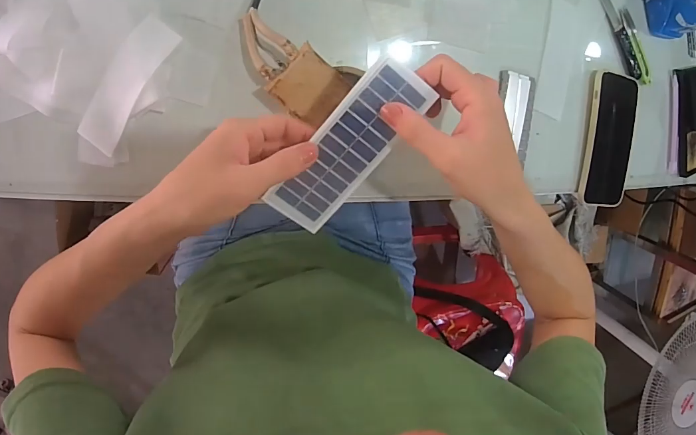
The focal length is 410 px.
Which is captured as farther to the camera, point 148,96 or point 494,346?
point 494,346

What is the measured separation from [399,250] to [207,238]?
254 mm

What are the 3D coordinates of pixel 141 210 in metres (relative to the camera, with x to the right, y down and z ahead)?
(-0.134, -0.002, 0.243)

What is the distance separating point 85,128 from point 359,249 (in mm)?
352

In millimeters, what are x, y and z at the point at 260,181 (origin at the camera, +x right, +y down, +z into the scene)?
(-56, -23, 256)

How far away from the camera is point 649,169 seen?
455 millimetres

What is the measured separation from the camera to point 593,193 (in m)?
0.43

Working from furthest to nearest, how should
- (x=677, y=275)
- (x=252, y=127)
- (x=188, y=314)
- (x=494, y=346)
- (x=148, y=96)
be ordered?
(x=677, y=275) → (x=494, y=346) → (x=188, y=314) → (x=148, y=96) → (x=252, y=127)

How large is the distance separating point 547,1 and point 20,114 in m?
0.57

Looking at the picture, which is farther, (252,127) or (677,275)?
(677,275)

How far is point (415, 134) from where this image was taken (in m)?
0.27

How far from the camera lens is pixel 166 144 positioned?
35.1 centimetres

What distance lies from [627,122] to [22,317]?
67.9 centimetres

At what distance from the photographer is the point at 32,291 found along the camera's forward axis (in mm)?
260

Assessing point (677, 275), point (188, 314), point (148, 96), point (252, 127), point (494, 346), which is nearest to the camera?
point (252, 127)

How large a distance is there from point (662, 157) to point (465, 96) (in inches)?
16.50

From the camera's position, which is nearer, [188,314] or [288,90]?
[288,90]

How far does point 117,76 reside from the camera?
0.969 feet

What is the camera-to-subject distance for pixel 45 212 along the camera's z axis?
3.395ft

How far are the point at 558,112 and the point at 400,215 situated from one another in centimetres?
25.4

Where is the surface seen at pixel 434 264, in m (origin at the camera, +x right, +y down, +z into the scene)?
(0.285, 0.160, 1.331)

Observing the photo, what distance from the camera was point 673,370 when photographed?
2.207 feet

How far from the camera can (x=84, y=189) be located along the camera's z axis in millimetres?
342
